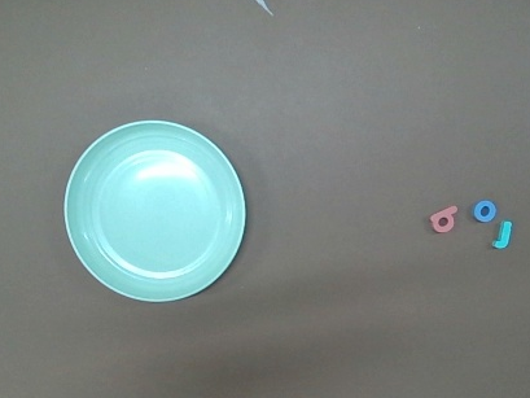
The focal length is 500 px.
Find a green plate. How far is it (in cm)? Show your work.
Pixel: (156, 210)
Endpoints: (90, 147), (219, 276)
Span in pixels = sqrt((219 - 90)^2 + (276 - 147)^2) = 182 px
Real span ≈ 19.8 cm
Distance = focal length * real span / span in pixels = 500 * 19.8 / 182 = 54.4 cm
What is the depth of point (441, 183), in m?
0.575
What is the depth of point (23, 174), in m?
0.565
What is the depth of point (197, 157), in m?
0.556
